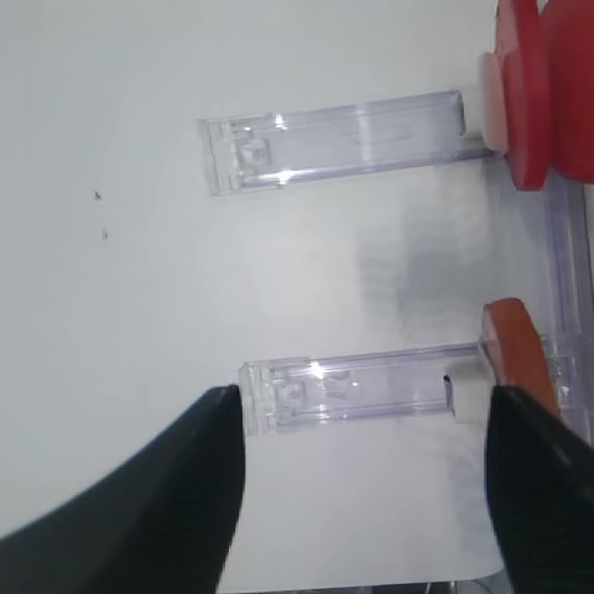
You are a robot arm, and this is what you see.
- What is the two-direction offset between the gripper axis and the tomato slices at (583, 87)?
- right 3.3 in and up 2.0 in
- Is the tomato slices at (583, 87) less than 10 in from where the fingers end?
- yes
